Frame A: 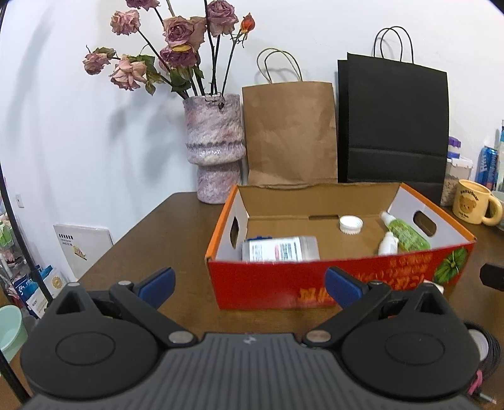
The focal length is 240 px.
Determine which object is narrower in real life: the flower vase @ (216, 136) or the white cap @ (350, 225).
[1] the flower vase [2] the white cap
2
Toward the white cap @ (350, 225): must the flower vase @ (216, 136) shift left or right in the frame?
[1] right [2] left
1
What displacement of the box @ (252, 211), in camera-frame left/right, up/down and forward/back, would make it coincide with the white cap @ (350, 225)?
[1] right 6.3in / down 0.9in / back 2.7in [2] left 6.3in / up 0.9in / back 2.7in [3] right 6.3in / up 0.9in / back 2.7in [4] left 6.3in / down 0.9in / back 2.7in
1
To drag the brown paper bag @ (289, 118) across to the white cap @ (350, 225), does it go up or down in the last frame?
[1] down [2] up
1
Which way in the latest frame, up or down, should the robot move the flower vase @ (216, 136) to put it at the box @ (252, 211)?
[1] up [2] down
2
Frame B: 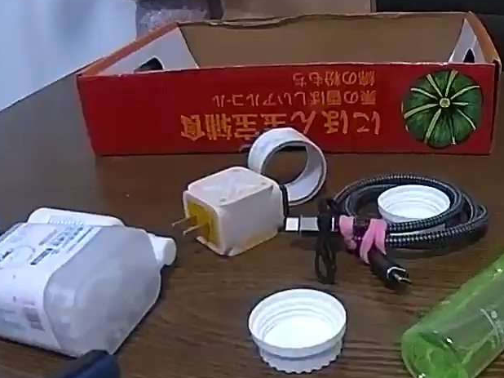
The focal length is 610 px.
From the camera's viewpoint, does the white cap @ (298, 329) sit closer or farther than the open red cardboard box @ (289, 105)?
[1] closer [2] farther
1
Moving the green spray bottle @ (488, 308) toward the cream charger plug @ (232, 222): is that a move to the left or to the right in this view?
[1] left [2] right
1
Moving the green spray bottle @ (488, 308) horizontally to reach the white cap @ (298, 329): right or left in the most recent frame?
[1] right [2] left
2
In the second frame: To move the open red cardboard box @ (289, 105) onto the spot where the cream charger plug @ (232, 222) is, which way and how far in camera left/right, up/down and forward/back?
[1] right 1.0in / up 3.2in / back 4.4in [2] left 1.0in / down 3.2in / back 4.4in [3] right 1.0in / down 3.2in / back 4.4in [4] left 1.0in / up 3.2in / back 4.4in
2
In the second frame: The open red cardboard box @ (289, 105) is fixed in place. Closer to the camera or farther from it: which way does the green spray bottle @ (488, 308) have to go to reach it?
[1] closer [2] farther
2
